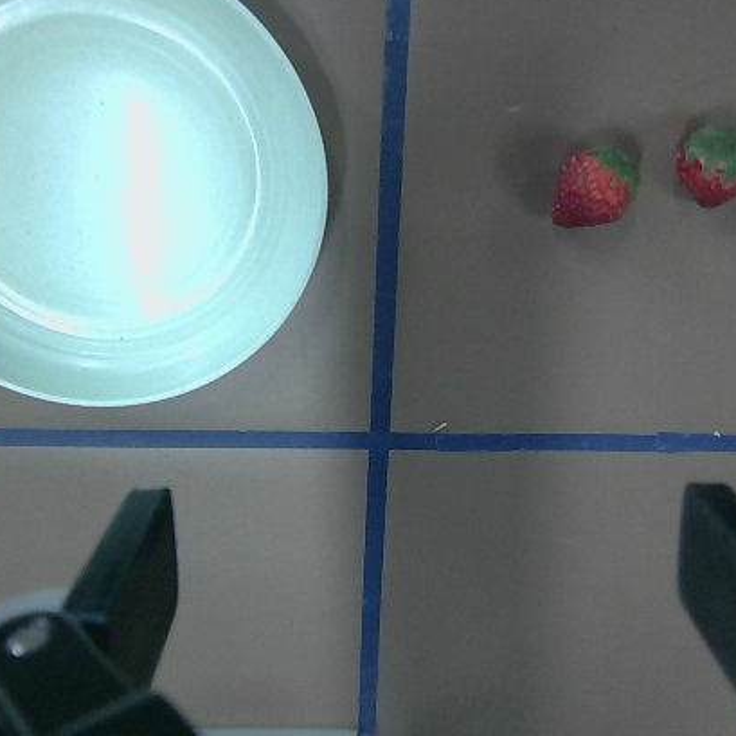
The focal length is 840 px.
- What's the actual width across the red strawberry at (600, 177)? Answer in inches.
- 1.2 in
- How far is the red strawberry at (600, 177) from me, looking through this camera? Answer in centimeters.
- 34.1 cm
